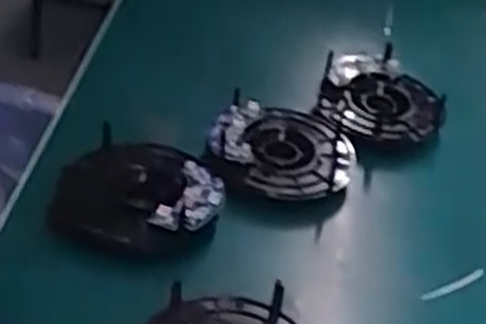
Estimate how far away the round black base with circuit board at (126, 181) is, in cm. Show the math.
Endpoints: (62, 169), (213, 228)
Actual size ≈ 10.4 cm
Apparent size = √((213 − 62)² + (228 − 169)²) = 162 px
Focal length ≈ 840 px
Distance = focal length × actual size / apparent size = 840 × 10.4 / 162 = 53.9 cm
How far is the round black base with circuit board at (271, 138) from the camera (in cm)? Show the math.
Endpoints: (208, 130), (351, 179)
Actual size ≈ 10.9 cm
Apparent size = √((351 − 208)² + (179 − 130)²) = 151 px
Distance = focal length × actual size / apparent size = 840 × 10.9 / 151 = 60.6 cm
